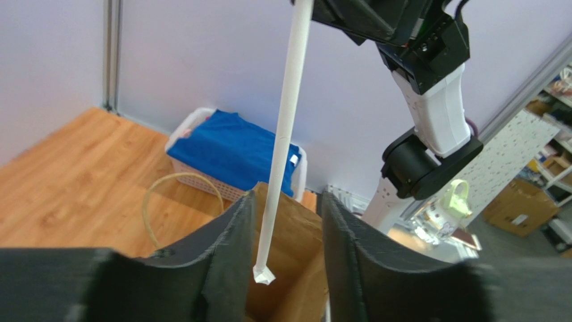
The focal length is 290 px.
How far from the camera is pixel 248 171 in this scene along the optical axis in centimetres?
67.4

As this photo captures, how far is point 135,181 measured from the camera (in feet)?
2.269

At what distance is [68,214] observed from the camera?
0.571 meters

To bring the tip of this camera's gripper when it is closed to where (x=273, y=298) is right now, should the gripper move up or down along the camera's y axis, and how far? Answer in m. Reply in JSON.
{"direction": "down", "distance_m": 0.225}

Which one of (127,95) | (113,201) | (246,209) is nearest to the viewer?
(246,209)

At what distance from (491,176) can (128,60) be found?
2.717m

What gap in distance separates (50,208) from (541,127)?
287.4cm

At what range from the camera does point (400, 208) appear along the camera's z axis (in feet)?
1.723

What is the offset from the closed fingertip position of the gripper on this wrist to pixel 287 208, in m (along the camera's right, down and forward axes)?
(-0.003, 0.045, 0.267)

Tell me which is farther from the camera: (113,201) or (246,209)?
(113,201)

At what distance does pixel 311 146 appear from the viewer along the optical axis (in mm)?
915

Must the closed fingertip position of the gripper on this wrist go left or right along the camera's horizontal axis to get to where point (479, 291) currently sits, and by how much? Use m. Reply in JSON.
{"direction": "right", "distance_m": 0.021}

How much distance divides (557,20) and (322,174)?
688mm

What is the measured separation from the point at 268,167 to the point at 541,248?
348.9 cm

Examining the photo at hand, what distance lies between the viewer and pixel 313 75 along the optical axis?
782 millimetres

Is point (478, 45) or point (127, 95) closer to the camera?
point (478, 45)

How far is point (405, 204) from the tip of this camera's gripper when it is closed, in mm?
420

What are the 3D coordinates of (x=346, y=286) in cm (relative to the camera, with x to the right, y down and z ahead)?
(1.6, 3.4, 8.0)

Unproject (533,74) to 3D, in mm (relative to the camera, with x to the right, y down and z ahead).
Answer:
(604, -220, 712)

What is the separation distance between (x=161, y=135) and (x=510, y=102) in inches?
37.64

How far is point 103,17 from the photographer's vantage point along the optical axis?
70.6 cm

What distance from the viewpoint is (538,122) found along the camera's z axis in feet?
7.001

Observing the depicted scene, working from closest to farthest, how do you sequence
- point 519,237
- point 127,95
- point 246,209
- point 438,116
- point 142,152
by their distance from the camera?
1. point 246,209
2. point 438,116
3. point 142,152
4. point 127,95
5. point 519,237

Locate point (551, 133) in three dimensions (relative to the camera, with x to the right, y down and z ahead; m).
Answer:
(1.983, -0.229, 2.175)

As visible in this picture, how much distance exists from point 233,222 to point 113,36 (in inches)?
33.88

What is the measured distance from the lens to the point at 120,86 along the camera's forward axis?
0.844 metres

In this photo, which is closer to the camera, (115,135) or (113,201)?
(113,201)
